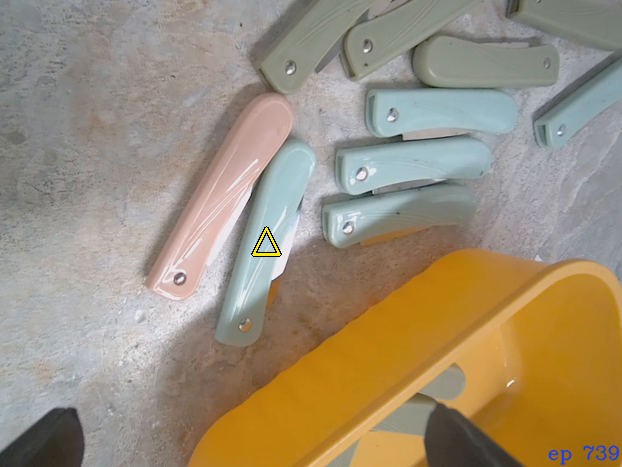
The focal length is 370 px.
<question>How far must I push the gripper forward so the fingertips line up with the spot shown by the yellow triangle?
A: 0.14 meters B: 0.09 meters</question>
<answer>B: 0.09 meters</answer>
